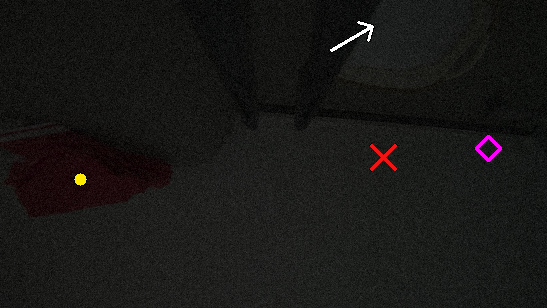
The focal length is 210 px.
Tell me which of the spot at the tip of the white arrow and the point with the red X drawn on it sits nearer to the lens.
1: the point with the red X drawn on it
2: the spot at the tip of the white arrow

2

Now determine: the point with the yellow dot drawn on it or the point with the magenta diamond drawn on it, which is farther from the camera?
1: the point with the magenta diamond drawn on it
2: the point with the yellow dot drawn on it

1

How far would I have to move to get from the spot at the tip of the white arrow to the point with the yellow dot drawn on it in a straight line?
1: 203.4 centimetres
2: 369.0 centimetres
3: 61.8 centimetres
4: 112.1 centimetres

3

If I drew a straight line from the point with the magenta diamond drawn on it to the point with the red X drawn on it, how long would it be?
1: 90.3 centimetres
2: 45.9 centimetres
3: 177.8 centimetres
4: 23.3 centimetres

2

